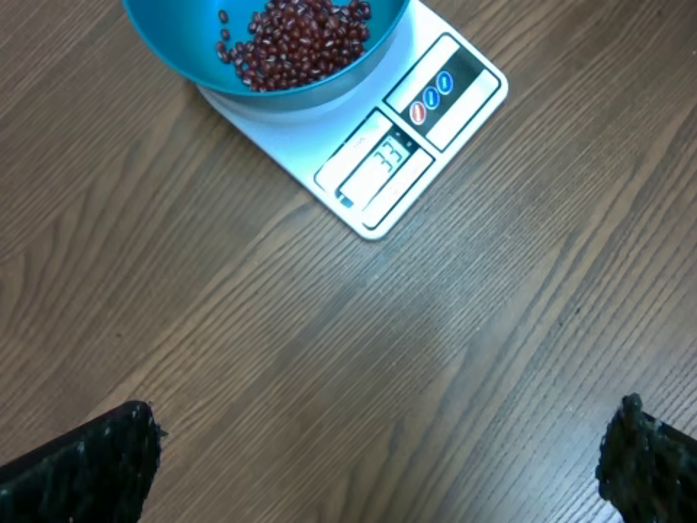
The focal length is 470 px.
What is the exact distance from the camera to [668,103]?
1.062ft

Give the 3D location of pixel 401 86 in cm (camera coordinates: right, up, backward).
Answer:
(3.7, 12.1, -32.5)

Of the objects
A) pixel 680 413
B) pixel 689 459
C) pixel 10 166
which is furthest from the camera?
pixel 10 166

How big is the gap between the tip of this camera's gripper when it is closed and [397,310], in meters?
0.237

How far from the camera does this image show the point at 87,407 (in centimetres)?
34.9

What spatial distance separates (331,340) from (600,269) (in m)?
0.196

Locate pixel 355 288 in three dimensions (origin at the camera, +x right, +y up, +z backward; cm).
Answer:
(0.5, -1.9, -33.6)

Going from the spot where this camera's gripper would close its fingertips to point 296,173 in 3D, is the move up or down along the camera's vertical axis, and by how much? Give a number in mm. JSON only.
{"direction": "up", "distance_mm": 94}

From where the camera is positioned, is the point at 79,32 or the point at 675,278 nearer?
the point at 675,278

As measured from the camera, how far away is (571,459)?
307 millimetres

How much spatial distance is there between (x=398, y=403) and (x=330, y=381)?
0.050 m

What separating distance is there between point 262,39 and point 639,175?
28.0 centimetres

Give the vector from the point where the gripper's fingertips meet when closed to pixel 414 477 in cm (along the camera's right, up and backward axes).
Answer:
(3.8, -11.3, -22.3)

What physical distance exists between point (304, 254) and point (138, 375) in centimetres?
14.5

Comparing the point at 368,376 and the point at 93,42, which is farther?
the point at 93,42

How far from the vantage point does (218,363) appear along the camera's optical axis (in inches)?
13.43

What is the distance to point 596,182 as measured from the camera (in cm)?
32.4

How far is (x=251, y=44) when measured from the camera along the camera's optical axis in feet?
1.050

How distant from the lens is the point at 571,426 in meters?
0.310

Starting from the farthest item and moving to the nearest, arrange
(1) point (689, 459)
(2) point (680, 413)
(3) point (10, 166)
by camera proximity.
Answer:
(3) point (10, 166) > (2) point (680, 413) > (1) point (689, 459)

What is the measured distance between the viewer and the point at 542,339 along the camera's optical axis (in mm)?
318

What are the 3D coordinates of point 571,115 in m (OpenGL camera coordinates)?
(0.163, 0.107, -0.331)

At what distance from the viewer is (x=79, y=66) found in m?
0.378

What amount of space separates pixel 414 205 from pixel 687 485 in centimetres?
28.0

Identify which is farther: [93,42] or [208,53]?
[93,42]

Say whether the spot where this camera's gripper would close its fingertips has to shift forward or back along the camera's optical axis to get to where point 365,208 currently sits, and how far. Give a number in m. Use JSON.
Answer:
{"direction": "forward", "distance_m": 0.229}

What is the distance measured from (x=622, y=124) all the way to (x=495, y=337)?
18.1 cm
